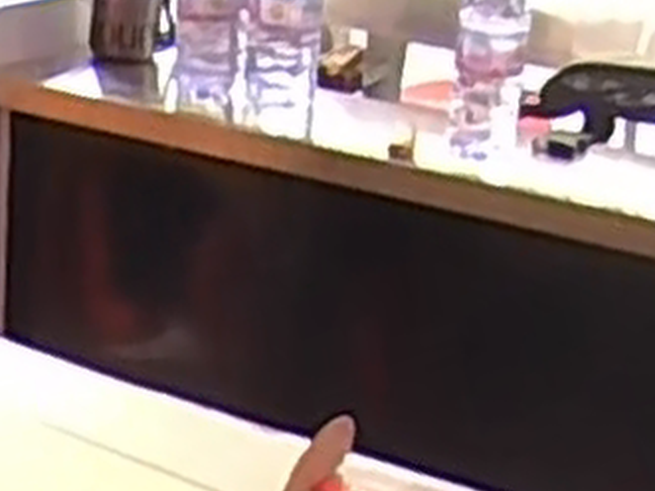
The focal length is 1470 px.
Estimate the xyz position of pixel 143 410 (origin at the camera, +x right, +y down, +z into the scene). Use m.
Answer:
(-0.119, 0.107, 0.948)

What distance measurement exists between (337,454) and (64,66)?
72.7 cm

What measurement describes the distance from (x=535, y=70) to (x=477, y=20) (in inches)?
11.01

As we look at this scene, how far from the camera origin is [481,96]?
1223 mm

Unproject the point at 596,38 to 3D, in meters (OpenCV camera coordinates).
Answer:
(0.281, -0.217, 1.570)

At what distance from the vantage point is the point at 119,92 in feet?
4.887

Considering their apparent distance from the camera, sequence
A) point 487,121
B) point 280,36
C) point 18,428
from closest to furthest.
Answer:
1. point 18,428
2. point 487,121
3. point 280,36

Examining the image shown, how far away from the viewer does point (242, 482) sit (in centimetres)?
87.9

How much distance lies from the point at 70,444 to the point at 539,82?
2.467 ft

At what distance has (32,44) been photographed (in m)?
1.465

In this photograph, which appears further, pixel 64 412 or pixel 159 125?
pixel 159 125

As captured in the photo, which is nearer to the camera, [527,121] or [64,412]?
[64,412]

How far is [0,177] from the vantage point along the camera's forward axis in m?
1.475

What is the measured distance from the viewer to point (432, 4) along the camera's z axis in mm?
1585

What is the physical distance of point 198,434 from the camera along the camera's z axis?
0.927 metres

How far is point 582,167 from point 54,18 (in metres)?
0.552

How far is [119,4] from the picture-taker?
1472 millimetres

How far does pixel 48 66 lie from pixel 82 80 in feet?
0.142

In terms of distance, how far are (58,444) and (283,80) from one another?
56.5 cm

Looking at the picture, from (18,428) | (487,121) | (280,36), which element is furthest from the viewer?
(280,36)

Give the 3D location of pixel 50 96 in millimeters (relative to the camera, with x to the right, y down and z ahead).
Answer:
(-275, -149, 1450)

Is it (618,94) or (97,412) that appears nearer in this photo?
(97,412)

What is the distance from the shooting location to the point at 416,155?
126.5cm
